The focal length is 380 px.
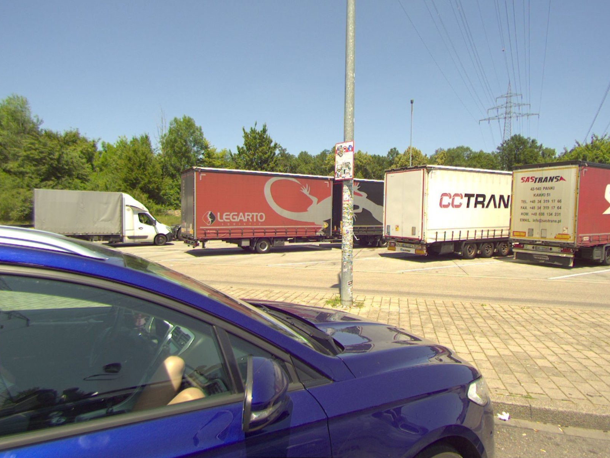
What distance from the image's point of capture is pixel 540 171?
1540 centimetres

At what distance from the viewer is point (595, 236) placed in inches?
612

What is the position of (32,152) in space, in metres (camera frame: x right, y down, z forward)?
(-25.93, -6.99, 35.28)

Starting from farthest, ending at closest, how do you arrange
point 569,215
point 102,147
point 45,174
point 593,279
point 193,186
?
1. point 102,147
2. point 45,174
3. point 193,186
4. point 569,215
5. point 593,279

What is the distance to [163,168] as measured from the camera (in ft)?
149

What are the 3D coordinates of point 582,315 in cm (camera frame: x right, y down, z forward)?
(441, 132, 605)

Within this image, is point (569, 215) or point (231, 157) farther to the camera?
point (231, 157)

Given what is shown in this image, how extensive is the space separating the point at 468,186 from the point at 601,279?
6.69 metres

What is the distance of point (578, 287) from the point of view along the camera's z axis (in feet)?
32.5

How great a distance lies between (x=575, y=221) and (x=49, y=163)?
41.2m

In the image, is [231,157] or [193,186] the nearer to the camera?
[193,186]

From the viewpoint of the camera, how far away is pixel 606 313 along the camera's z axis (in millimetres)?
6191

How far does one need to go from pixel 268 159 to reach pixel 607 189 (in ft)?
113

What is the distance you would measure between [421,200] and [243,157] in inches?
1235

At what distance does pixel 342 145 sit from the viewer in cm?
649

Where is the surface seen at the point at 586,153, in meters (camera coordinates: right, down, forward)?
(27.53, -7.11, 37.37)

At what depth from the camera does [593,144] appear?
38.7 m

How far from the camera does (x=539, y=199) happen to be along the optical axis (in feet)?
50.7

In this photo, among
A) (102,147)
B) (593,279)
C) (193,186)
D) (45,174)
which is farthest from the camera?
(102,147)

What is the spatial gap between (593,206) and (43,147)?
140 ft

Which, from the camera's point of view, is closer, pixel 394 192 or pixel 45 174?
pixel 394 192

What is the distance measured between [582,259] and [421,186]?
26.2ft

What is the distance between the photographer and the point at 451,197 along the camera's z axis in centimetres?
1685
